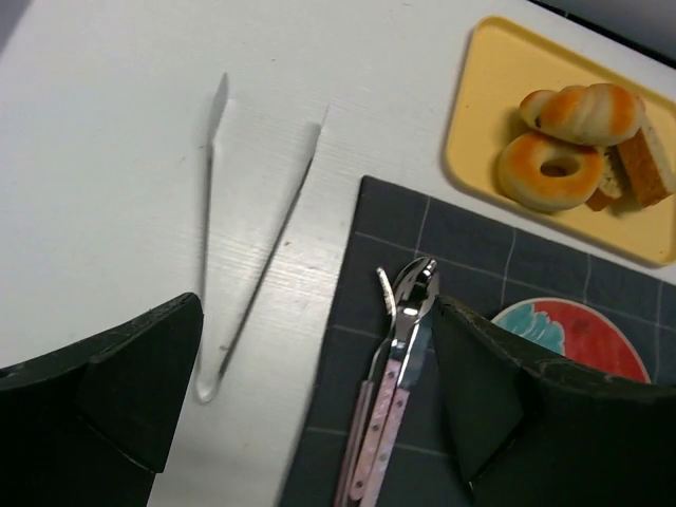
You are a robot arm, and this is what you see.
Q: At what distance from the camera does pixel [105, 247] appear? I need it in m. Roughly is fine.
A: Depth: 0.34 m.
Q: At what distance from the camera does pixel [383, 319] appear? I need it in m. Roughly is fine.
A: Depth: 0.37 m.
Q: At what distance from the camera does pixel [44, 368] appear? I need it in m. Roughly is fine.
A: Depth: 0.08 m.
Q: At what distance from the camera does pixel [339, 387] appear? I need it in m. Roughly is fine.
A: Depth: 0.35 m.
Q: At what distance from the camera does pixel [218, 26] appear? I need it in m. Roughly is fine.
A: Depth: 0.40 m.
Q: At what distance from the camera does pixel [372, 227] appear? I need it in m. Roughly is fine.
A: Depth: 0.39 m.
